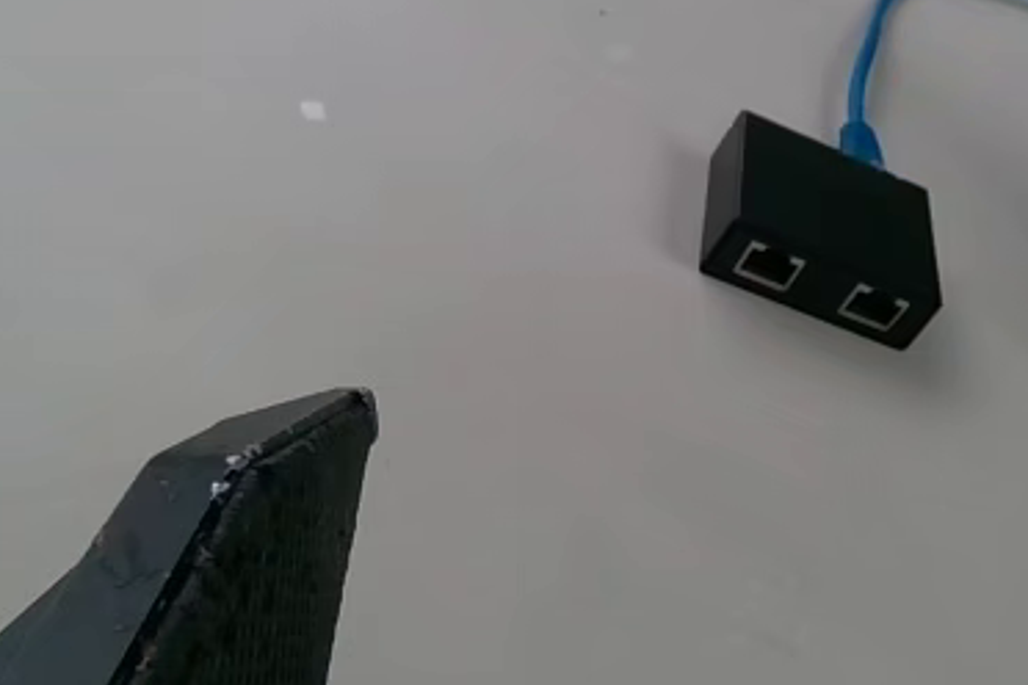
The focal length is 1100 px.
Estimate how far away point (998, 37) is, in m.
0.394
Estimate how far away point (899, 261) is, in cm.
25.4
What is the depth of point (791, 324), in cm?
25.4
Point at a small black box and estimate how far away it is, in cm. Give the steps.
Location: (813, 230)
Edges: (709, 186), (937, 277)
Apparent size = sqrt((937 - 709)**2 + (277 - 186)**2) = 245 px
Physical size ~ 5.7 cm
Distance from the camera = focal length * physical size / apparent size = 1100 * 5.7 / 245 = 25.6 cm
